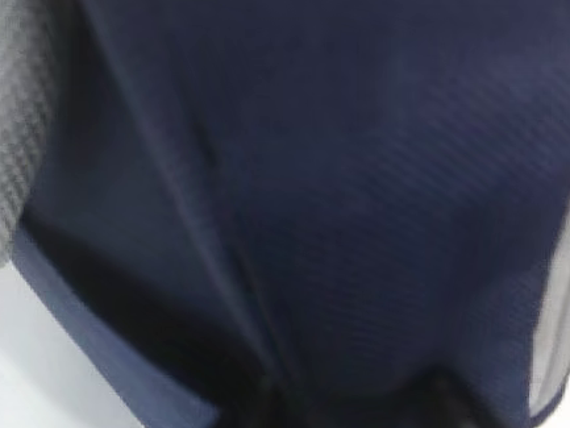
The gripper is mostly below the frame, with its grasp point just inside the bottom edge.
- the bag at 324,183 distance (gripper tips): 5.5 centimeters.
